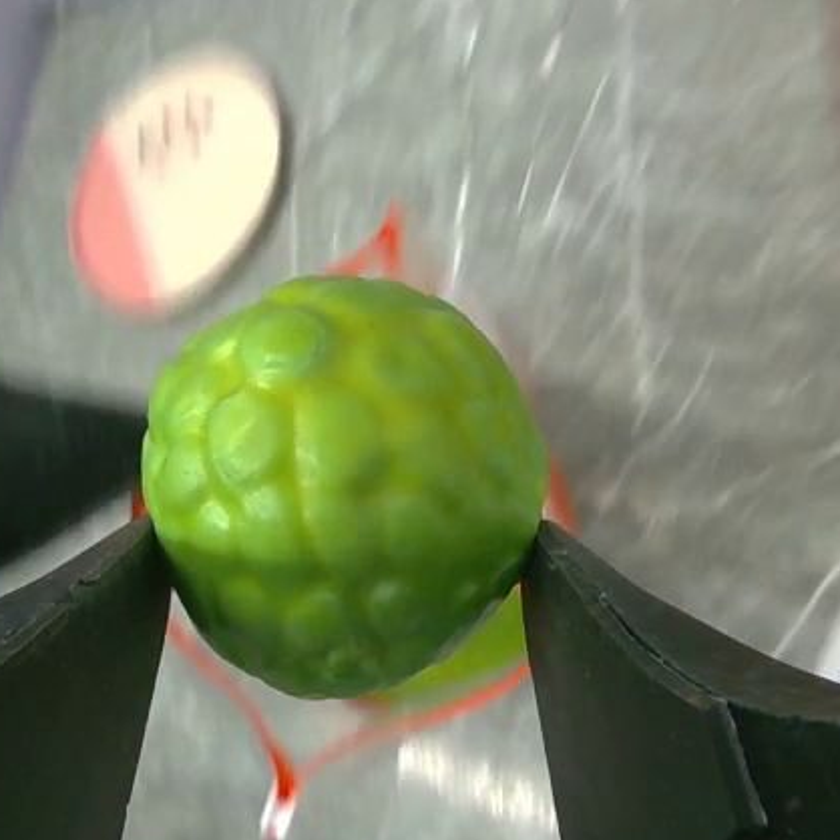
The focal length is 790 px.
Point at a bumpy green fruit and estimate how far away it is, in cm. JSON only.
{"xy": [342, 483], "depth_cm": 11.3}
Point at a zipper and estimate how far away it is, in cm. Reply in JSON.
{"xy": [282, 774], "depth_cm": 47.8}
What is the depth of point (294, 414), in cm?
11.5
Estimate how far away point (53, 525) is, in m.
0.239
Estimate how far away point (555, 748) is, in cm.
11.8
